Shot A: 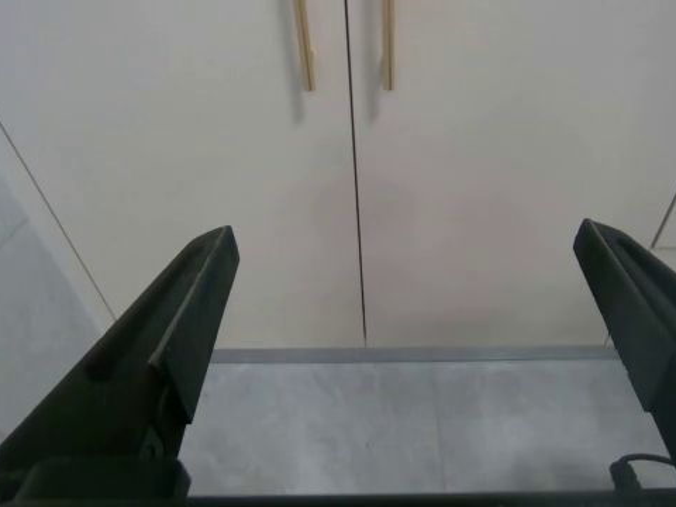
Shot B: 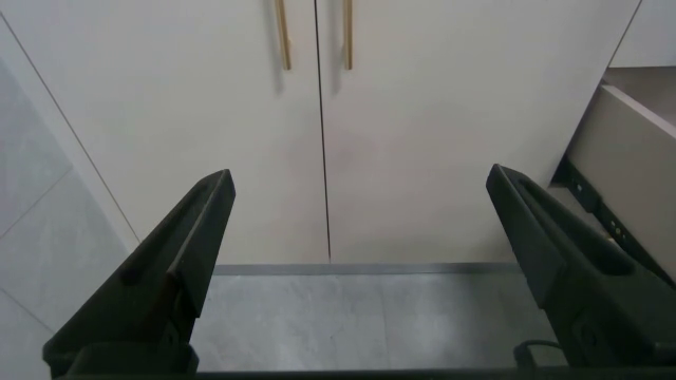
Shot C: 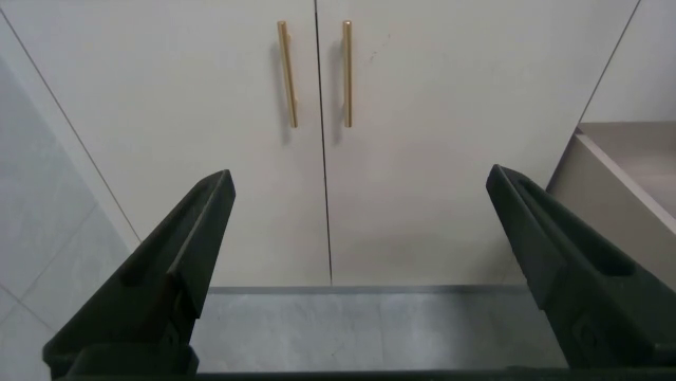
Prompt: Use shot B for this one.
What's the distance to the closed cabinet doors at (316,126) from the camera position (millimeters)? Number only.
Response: 524

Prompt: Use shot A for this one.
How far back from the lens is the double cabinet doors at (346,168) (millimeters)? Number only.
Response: 538

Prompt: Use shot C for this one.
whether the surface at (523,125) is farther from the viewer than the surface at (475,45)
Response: Yes.

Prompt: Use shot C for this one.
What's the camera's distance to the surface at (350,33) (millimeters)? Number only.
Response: 422

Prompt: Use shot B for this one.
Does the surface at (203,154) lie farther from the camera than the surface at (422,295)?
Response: No.

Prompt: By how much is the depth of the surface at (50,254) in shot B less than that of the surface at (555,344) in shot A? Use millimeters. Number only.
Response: 194

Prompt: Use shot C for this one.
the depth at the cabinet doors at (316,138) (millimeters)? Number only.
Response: 540

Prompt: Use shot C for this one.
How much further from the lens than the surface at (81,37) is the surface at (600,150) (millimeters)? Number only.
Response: 107

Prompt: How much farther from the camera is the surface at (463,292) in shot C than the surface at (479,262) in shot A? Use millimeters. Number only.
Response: 268

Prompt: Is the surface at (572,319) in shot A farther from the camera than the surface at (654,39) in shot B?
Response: Yes.

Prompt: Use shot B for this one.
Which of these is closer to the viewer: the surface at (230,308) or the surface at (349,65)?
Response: surface at (349,65)

